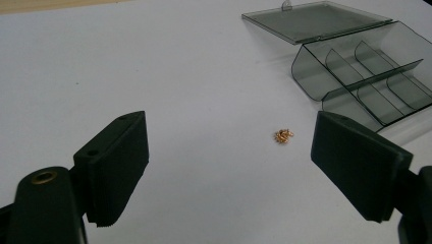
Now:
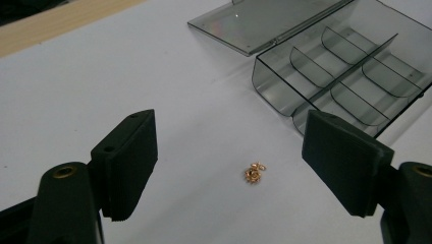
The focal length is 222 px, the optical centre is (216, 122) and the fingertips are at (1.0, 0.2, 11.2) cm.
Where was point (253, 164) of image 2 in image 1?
[283, 129]
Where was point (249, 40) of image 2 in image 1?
[295, 34]
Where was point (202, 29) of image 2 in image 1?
[254, 20]
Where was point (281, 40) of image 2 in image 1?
[324, 37]
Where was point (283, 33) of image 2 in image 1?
[326, 34]
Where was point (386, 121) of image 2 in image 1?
[404, 125]
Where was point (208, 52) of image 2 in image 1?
[255, 40]
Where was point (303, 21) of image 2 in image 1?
[344, 30]
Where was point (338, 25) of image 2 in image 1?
[372, 44]
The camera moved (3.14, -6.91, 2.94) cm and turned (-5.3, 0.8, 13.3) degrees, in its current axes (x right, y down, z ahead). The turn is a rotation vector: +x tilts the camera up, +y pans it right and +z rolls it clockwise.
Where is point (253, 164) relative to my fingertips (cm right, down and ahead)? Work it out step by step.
Match in image 1: (283, 129)
Lens distortion: small
Without the rotation = (283, 129) rotated by (5.3, -0.8, -13.3) degrees = (277, 93)
Shift in y = 93 - 164 = -71 px
Pixels from centre = 93 - 122 = -29 px
Depth = (focal length * move down - pixels from centre * move ahead) / shift = (222 * (-6.91) - (-29) * 2.94) / (-71) = (-1534.02 - (-85.26)) / (-71) = -1448.76 / (-71) = 20.4 cm
Right of the camera = (x - centre x) * depth / focal length = (253 - 216) * 20.4 / 222 = 3.4 cm
Down from the camera = (y - centre y) * depth / focal length = (164 - 122) * 20.4 / 222 = 3.9 cm
From the fingertips = (right, down, depth) - fingertips = (3.4, 3.9, 20.4) - (1.0, 0.2, 11.2) = (2.4, 3.7, 9.2) cm
Would closing now pinch that exact spot? no
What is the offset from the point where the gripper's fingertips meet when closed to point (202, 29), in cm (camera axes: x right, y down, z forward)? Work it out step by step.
Match in image 1: (254, 20)
Lens distortion: small
Without the rotation = (254, 20) rotated by (5.3, -0.8, -13.3) degrees = (225, -12)
Shift in y = -12 - 29 = -41 px
Pixels from centre = -12 - 122 = -134 px
Depth = (focal length * move down - pixels from centre * move ahead) / shift = (222 * (-6.91) - (-134) * 2.94) / (-41) = (-1534.02 - (-393.96)) / (-41) = -1140.06 / (-41) = 27.8 cm
Right of the camera = (x - centre x) * depth / focal length = (202 - 216) * 27.8 / 222 = -1.8 cm
Down from the camera = (y - centre y) * depth / focal length = (29 - 122) * 27.8 / 222 = -11.6 cm
From the fingertips = (right, down, depth) - fingertips = (-1.8, -11.6, 27.8) - (1.0, 0.2, 11.2) = (-2.8, -11.8, 16.6) cm
Would closing now pinch that exact spot? no
